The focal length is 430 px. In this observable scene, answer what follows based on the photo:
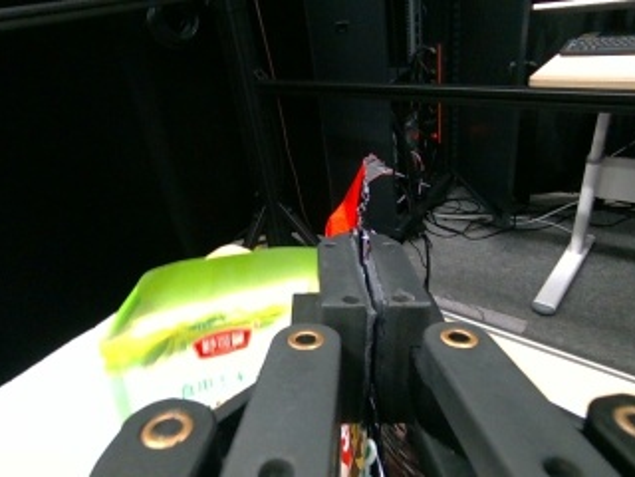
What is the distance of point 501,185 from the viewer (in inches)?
67.04

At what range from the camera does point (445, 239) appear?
6.049 feet

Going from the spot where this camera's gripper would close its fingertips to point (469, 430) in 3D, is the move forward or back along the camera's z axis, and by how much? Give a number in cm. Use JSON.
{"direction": "back", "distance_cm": 5.7}

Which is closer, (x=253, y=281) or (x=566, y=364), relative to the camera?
(x=253, y=281)

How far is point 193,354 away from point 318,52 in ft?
4.474

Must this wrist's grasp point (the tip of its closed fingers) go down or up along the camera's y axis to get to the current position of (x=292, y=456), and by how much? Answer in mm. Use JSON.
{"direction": "down", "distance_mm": 18}

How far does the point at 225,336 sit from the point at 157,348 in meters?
0.045

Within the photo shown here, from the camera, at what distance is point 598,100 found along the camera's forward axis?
867 millimetres

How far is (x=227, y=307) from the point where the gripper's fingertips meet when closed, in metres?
0.203

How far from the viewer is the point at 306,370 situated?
0.062m

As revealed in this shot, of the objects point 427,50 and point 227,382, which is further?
point 427,50

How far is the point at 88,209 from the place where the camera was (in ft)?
4.048

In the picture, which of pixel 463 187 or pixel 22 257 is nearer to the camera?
pixel 22 257

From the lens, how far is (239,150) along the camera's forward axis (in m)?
1.612

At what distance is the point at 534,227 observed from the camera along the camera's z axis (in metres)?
1.829

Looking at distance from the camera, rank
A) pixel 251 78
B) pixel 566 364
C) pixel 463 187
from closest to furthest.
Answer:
pixel 566 364 < pixel 251 78 < pixel 463 187

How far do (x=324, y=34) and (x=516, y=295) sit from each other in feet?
3.608

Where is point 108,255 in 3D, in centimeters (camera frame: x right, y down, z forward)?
(-63.6, 5.1, 131.1)

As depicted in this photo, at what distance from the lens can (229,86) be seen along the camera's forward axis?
1504 mm

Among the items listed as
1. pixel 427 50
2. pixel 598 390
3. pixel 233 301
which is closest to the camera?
pixel 233 301

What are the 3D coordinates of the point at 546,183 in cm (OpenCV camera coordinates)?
(107.4, -25.6, 200.5)

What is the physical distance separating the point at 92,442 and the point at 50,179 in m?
0.949

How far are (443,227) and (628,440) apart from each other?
1.946 meters

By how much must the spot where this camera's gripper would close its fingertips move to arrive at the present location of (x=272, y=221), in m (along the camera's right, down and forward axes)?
(-0.179, -0.070, 1.529)

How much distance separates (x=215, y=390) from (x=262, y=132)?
1.257 metres

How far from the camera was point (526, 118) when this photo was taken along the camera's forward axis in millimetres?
1612

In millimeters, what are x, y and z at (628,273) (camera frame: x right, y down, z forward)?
(1102, 123, 1511)
